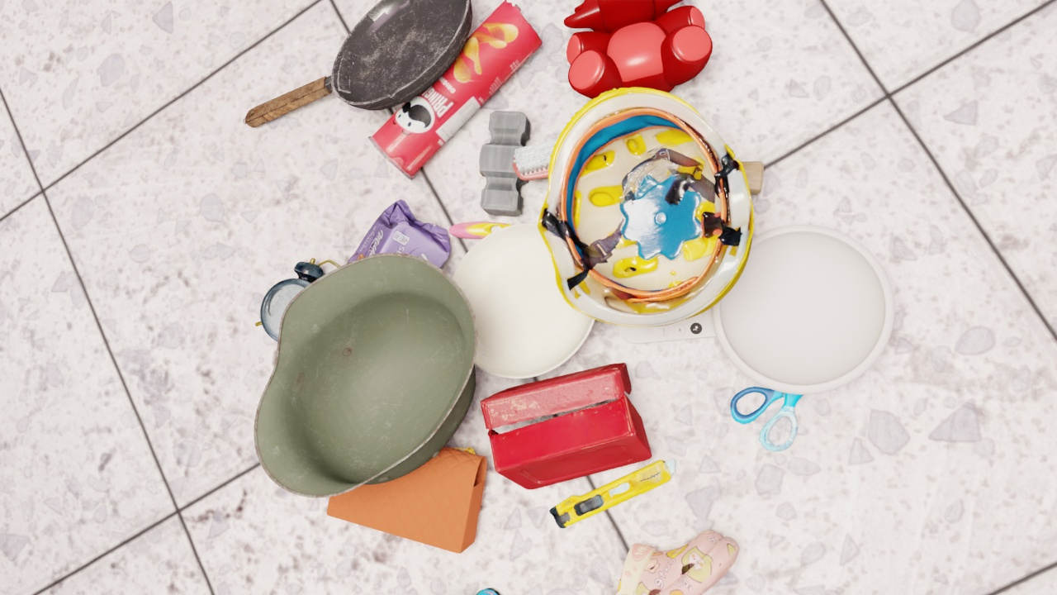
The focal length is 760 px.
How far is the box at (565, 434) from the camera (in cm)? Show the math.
Edges: (491, 450), (638, 413)
Actual size parallel to the image plane ≈ 16.4 cm
Size in the image = √((638 − 491)² + (450 − 413)²) = 152 px
Depth = focal length × actual size ÷ size in the image = 760 × 16.4 ÷ 152 = 82.0 cm
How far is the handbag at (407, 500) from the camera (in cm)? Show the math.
Edges: (328, 499), (482, 499)
Actual size parallel to the image plane ≈ 17.9 cm
Size in the image = 482 − 328 = 154 px
Depth = focal length × actual size ÷ size in the image = 760 × 17.9 ÷ 154 = 88.3 cm
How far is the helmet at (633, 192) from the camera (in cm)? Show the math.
Edges: (646, 88), (646, 326)
Actual size parallel to the image plane ≈ 24.8 cm
Size in the image = 326 − 88 = 238 px
Depth = focal length × actual size ÷ size in the image = 760 × 24.8 ÷ 238 = 79.2 cm
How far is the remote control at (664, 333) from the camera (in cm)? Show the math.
Edges: (621, 335), (713, 324)
Actual size parallel to the image plane ≈ 10.6 cm
Size in the image = √((713 − 621)² + (335 − 324)²) = 93 px
Depth = focal length × actual size ÷ size in the image = 760 × 10.6 ÷ 93 = 86.6 cm
